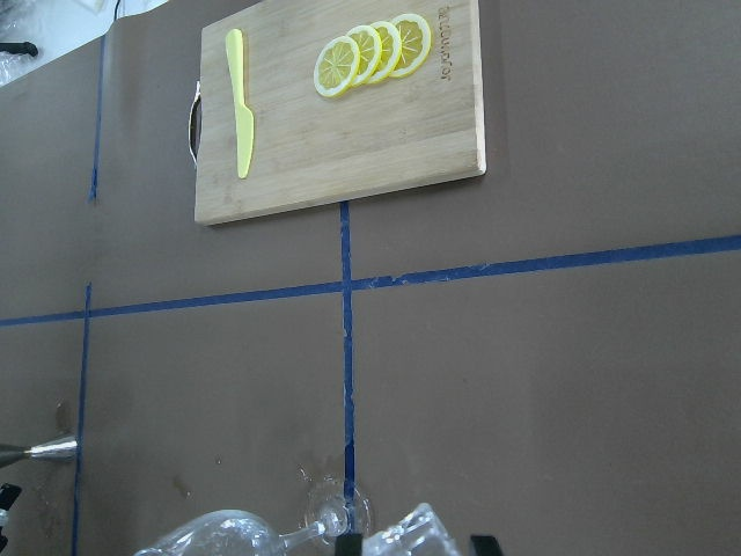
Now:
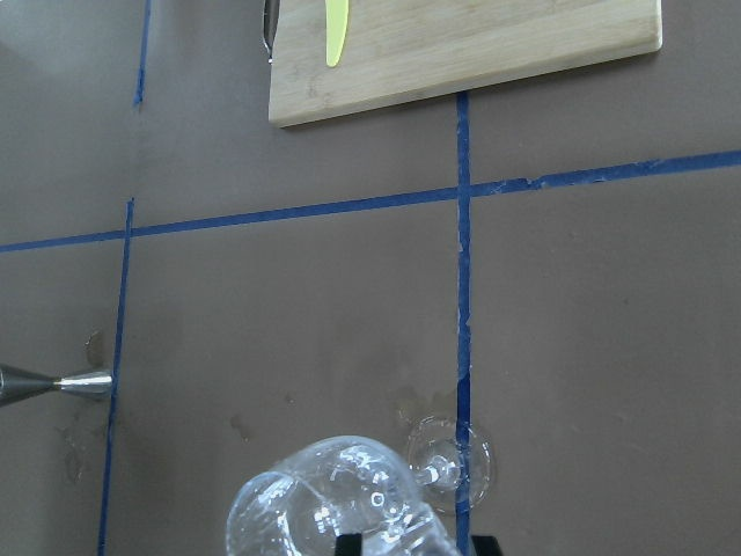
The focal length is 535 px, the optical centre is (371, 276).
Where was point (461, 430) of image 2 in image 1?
[347, 488]
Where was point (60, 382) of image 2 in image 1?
[31, 451]
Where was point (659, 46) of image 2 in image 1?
[483, 172]
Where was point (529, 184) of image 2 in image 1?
[394, 281]
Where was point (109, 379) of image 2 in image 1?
[74, 444]
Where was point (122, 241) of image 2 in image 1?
[82, 321]
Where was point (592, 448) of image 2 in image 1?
[443, 502]
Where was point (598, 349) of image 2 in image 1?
[445, 419]
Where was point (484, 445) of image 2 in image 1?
[365, 501]
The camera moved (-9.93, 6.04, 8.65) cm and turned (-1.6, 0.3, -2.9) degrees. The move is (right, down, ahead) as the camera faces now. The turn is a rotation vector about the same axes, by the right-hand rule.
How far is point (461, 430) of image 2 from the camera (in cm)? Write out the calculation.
Same point in image 1: (347, 488)
Lens distortion: small
Without the rotation = (347, 488) rotated by (1.6, -0.3, 2.9) degrees = (334, 469)
Disparity in x = 334 - 461 = -127 px
Pixels from centre = 334 - 371 = -37 px
Depth = (focal length * move right - pixels from centre * move ahead) / disparity = (535 * (-9.93) - (-37) * 8.65) / (-127) = (-5312.55 - (-320.05)) / (-127) = -4992.5 / (-127) = 39.3 cm
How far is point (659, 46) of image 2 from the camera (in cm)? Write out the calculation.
Same point in image 1: (483, 172)
Lens distortion: small
Without the rotation = (483, 172) rotated by (1.6, -0.3, 2.9) degrees = (486, 162)
Disparity in x = 486 - 659 = -173 px
Pixels from centre = 486 - 371 = 115 px
Depth = (focal length * move right - pixels from centre * move ahead) / disparity = (535 * (-9.93) - 115 * 8.65) / (-173) = (-5312.55 - 994.75) / (-173) = -6307.3 / (-173) = 36.5 cm
